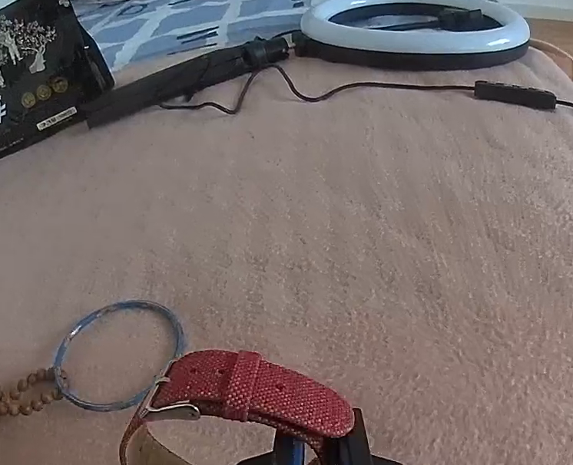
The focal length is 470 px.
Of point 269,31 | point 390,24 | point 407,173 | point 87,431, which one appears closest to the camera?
point 87,431

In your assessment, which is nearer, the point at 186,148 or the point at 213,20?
the point at 186,148

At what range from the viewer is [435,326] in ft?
0.681

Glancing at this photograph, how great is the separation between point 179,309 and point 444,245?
0.145 m

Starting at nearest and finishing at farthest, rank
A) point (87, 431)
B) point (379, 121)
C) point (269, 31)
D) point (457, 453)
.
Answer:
point (457, 453)
point (87, 431)
point (379, 121)
point (269, 31)

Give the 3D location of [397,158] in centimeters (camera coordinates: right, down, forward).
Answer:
(7.4, -5.1, 30.9)

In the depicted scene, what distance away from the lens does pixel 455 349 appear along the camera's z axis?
0.197 m

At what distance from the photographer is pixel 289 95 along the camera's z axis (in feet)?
1.329

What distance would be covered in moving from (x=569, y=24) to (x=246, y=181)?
165.6cm

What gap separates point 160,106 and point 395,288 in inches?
12.32

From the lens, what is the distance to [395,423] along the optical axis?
0.581 ft

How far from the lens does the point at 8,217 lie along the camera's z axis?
35.2 centimetres

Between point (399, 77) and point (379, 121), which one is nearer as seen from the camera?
point (379, 121)

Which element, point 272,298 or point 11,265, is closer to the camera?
point 272,298

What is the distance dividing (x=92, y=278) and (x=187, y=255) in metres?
0.063

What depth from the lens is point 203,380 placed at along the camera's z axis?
0.105 metres

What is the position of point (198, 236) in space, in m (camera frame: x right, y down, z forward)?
(-0.053, 0.002, 0.283)

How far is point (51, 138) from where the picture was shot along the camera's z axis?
1.472ft

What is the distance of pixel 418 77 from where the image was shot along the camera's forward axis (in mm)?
397

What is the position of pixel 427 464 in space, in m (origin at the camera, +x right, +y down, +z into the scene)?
(0.055, 0.089, 0.161)

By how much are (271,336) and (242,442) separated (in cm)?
5.4

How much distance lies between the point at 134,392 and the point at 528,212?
23.6cm

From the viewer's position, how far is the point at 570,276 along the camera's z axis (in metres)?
0.213
